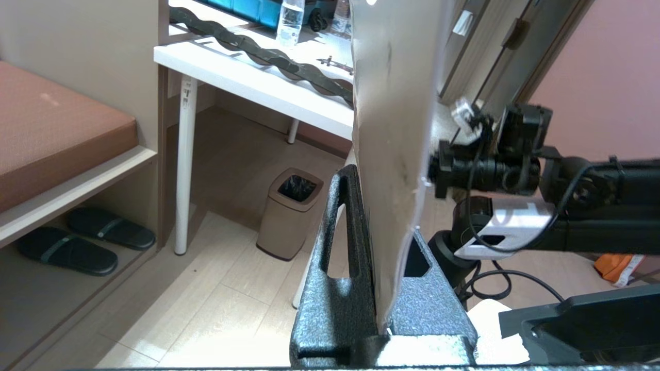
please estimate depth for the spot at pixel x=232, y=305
109.9 centimeters
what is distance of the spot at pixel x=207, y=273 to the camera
116.2 centimeters
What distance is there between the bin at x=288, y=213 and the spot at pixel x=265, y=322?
36.7 centimeters
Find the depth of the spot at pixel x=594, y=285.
182.7 centimeters
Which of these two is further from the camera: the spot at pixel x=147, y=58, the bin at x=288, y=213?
the bin at x=288, y=213
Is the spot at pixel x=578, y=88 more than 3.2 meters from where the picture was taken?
no
